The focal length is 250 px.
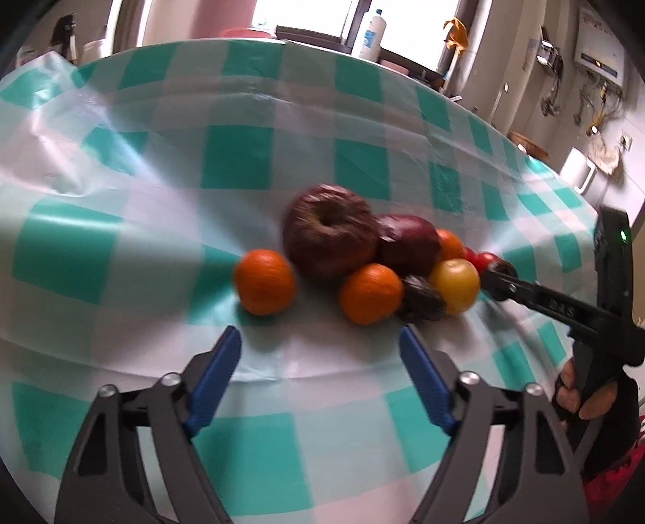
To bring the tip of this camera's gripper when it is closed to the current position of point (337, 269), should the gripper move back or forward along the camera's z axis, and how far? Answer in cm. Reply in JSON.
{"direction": "forward", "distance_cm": 2.3}

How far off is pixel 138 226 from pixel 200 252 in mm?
44

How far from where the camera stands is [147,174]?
148mm

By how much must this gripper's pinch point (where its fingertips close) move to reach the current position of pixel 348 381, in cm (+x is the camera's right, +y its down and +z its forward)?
(1.6, 3.4, 0.5)

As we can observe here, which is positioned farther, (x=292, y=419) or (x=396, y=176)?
(x=396, y=176)

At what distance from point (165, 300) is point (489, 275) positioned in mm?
263

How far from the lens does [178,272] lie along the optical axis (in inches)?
5.12

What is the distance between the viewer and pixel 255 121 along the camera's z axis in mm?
182

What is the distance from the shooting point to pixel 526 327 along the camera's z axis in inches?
8.06

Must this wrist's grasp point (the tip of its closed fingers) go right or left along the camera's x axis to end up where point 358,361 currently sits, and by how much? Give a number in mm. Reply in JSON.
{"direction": "right", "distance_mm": 24}

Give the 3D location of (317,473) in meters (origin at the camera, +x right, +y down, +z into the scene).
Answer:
(-0.002, 0.105, 0.093)

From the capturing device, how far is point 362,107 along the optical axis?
21.5 cm

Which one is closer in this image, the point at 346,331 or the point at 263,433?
the point at 263,433

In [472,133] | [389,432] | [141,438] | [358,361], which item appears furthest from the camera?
[472,133]

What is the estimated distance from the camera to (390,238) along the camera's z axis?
0.564 feet

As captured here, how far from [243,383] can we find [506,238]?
1.133 feet

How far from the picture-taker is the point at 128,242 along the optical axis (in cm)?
10.2

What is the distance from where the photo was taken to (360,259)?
0.16 meters

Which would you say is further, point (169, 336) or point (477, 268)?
point (477, 268)

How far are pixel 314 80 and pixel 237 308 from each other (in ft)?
0.72

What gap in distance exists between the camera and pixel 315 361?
0.14 m

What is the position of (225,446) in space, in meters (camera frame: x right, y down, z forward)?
(-0.048, 0.090, 0.092)

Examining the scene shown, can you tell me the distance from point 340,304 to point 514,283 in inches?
6.10

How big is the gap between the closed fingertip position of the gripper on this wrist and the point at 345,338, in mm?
34

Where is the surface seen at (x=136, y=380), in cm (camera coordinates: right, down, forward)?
(-10.0, 6.3, 9.6)

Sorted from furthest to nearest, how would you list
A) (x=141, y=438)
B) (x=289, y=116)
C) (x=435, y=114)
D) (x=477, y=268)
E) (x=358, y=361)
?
(x=435, y=114)
(x=477, y=268)
(x=289, y=116)
(x=358, y=361)
(x=141, y=438)

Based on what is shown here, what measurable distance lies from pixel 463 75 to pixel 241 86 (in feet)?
3.80
